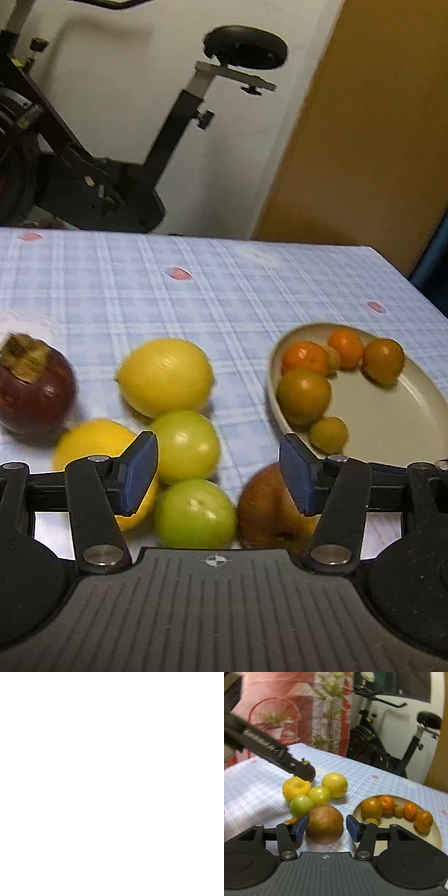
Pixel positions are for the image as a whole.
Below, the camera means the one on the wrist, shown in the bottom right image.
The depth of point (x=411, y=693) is 0.942 m.
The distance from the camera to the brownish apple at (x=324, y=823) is 0.126 m.
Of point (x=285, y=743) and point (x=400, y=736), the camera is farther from point (x=400, y=736).
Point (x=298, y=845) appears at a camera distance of 0.181 m.
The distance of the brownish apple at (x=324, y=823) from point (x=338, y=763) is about 0.366 m.
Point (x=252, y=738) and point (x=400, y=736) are 1.358 m apart.
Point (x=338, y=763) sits 0.473 m from the camera.
